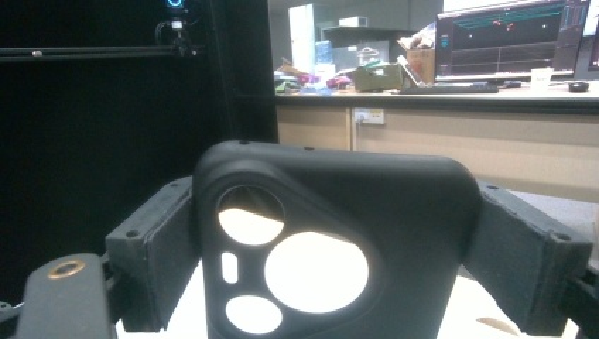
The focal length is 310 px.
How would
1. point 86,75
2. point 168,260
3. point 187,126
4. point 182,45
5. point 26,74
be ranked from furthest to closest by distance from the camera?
1. point 187,126
2. point 182,45
3. point 86,75
4. point 26,74
5. point 168,260

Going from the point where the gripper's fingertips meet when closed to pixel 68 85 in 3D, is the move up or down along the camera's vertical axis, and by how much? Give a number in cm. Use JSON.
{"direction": "up", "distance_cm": 31.5}

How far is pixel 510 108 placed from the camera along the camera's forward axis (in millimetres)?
1075

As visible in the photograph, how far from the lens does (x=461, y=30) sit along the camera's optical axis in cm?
157.2

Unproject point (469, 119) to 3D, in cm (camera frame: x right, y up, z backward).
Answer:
(77.3, 23.1, -139.0)

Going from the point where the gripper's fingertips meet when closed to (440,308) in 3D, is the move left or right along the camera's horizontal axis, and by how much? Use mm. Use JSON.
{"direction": "right", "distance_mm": 34}

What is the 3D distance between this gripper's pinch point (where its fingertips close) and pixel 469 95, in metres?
1.310

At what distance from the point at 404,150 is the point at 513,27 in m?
0.763

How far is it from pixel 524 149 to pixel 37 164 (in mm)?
1902

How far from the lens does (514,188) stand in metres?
1.408

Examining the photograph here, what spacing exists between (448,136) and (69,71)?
160.8 cm

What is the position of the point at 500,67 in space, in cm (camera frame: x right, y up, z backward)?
(102.4, 52.5, -155.1)

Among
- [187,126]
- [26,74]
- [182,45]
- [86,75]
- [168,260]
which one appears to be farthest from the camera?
[187,126]

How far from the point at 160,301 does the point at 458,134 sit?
159.3 centimetres

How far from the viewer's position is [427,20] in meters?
2.306

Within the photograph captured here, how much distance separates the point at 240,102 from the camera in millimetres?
1532

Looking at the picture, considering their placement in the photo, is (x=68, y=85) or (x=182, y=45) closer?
(x=68, y=85)

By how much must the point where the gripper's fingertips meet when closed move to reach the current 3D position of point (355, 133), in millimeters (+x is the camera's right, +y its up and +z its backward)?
(307, 214, -1631)

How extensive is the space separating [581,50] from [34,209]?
2306 millimetres

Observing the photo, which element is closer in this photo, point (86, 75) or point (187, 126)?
point (86, 75)

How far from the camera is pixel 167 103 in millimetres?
1407

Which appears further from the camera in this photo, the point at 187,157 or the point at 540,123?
the point at 187,157

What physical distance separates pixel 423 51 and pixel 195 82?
1236 millimetres

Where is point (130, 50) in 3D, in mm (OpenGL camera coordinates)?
(-672, 478, -1215)

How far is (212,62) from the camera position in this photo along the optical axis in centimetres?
146.2

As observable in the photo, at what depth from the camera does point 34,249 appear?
1.079 meters

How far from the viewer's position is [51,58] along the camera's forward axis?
102.3cm
